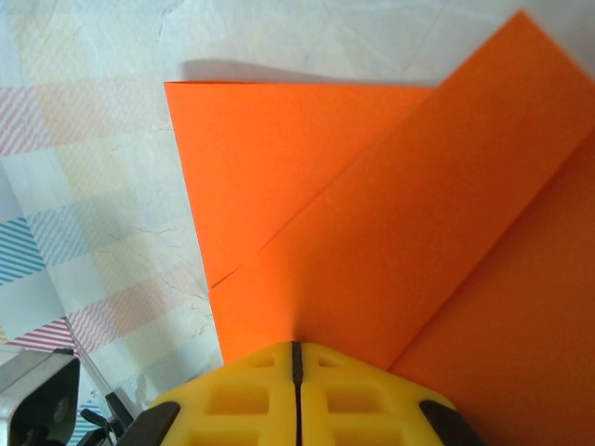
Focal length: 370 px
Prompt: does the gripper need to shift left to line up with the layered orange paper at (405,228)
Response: no

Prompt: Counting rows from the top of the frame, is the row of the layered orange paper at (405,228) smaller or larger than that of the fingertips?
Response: smaller

